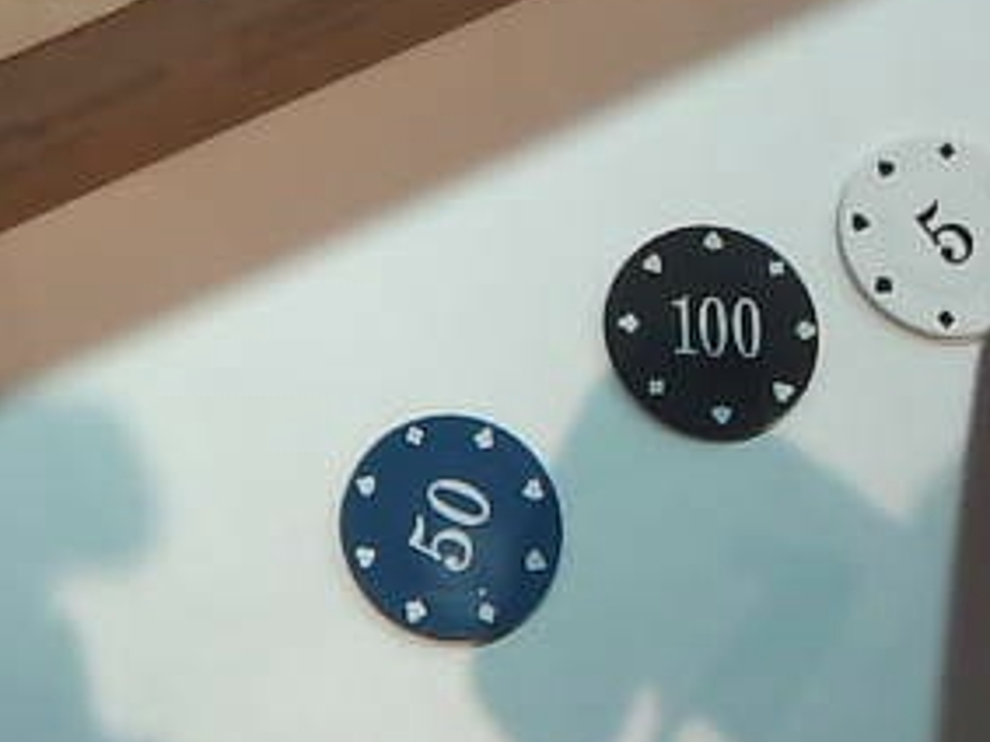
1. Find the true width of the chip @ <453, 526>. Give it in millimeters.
39mm
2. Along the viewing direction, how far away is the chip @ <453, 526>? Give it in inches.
10.9in
